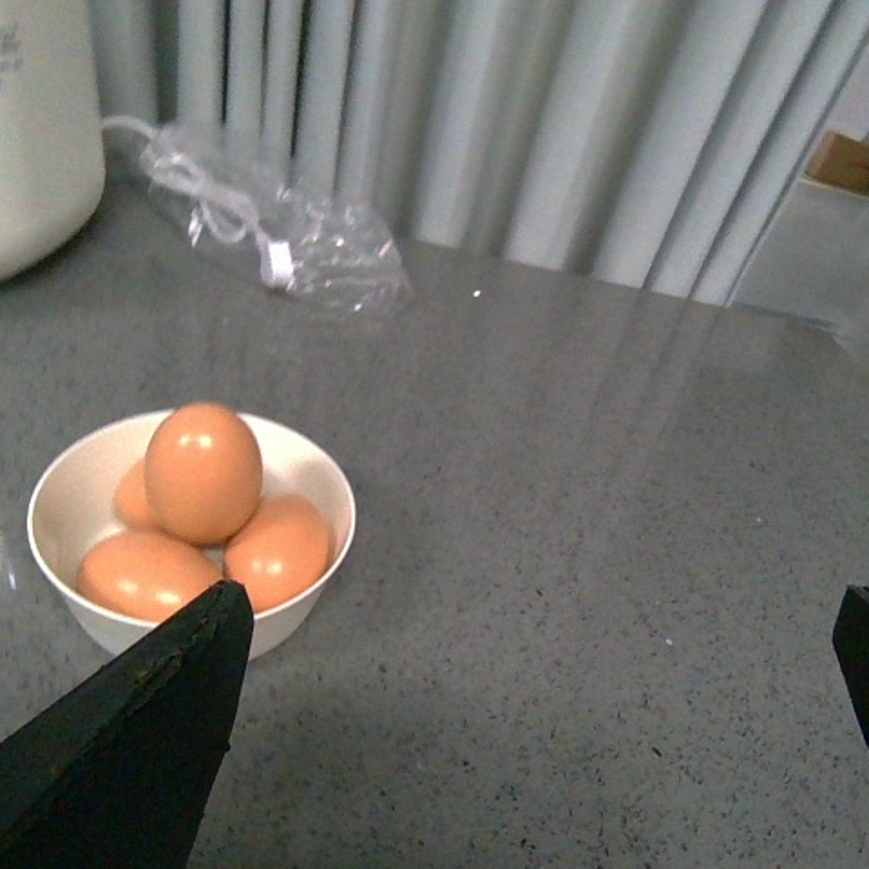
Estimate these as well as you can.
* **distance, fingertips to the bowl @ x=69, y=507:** 24.3cm
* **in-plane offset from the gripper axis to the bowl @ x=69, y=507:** left by 16.5cm, down by 9.2cm
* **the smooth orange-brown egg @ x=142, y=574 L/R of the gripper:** left
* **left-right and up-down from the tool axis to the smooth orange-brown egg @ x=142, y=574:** left by 12.4cm, down by 9.7cm
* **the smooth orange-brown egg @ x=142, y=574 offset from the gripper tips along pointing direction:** 11.9cm
